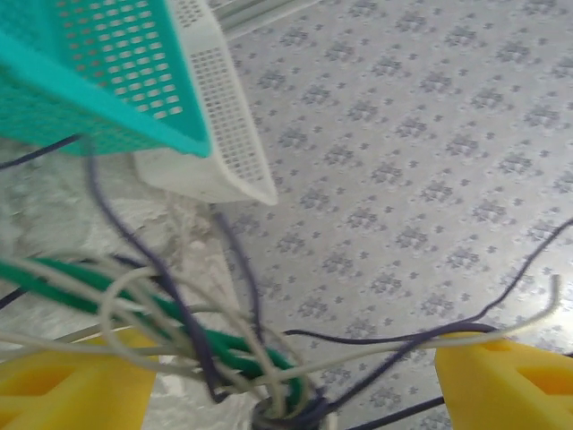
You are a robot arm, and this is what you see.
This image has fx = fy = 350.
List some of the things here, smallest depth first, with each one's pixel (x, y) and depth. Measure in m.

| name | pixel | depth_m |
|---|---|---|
| teal plastic basket | [115, 73] | 0.311 |
| white plastic basket | [236, 168] | 0.571 |

